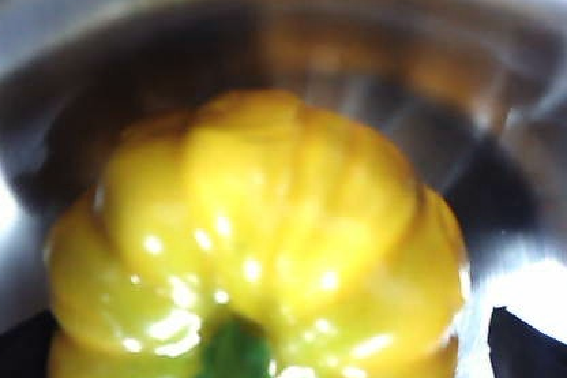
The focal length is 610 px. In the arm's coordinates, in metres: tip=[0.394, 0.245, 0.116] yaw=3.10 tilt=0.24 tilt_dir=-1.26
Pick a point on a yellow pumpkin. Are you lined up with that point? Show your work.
Yellow pumpkin: pixel (262, 281)
Where the gripper would land: (277, 329)
Offset right in the image: about -0.001 m
Offset up in the image: about 0.019 m
Image right, in the arm's axes = (cos(yaw), sin(yaw)) = (cos(3.10), sin(3.10)) = (-0.999, 0.042)
Image up, in the arm's axes = (-sin(yaw), cos(yaw)) = (-0.042, -0.999)
Move = offset right * image right + offset up * image up = -0.001 * (-0.999, 0.042) + 0.019 * (-0.042, -0.999) = (0.000, -0.019) m
Goal = tip + move = (0.394, 0.245) + (0.000, -0.019) = (0.394, 0.226) m
Distance to move = sqrt(0.000^2 + (-0.019)^2) = 0.019 m
Lined up (within 0.02 m)? 0.019 < 0.02, so yes
